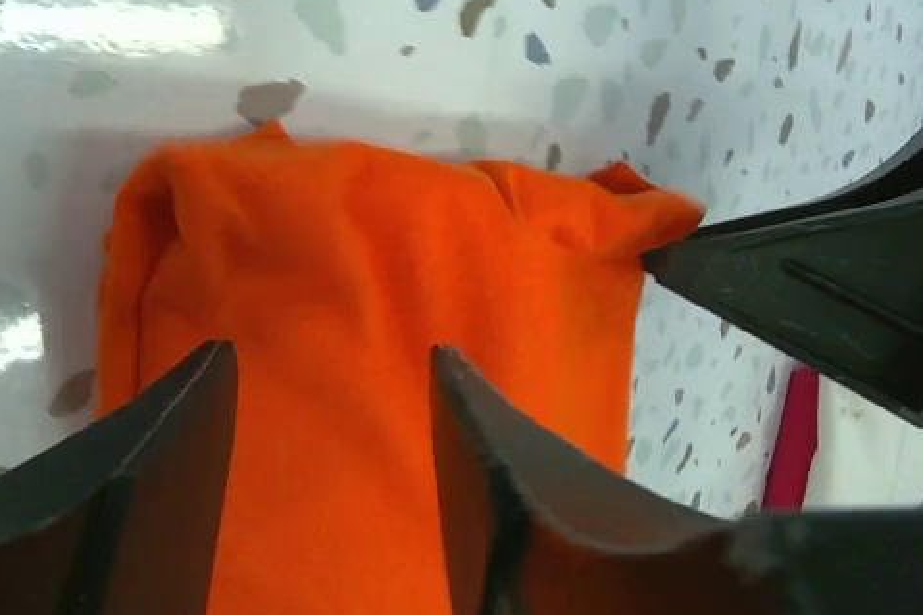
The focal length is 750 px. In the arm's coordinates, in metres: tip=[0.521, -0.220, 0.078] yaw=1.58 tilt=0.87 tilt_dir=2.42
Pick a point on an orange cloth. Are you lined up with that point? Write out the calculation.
Orange cloth: at (335, 258)
Where the gripper would land if lowered vertically: (253, 314)
Offset right in the image ≈ 0.017 m
Offset up in the image ≈ 0.012 m
Image right, in the arm's axes = (cos(yaw), sin(yaw)) = (cos(1.58), sin(1.58)) = (-0.009, 1.000)
Image up, in the arm's axes = (-sin(yaw), cos(yaw)) = (-1.000, -0.009)
Move = offset right × image right + offset up × image up = 0.017 × (-0.009, 1.000) + 0.012 × (-1.000, -0.009) = (-0.012, 0.017) m
New position = tip + move = (0.521, -0.220) + (-0.012, 0.017) = (0.509, -0.203) m
Distance to move = √((-0.012)² + 0.017²) = 0.021 m
Lined up (within 0.02 m)? 0.021 ≥ 0.02, so no
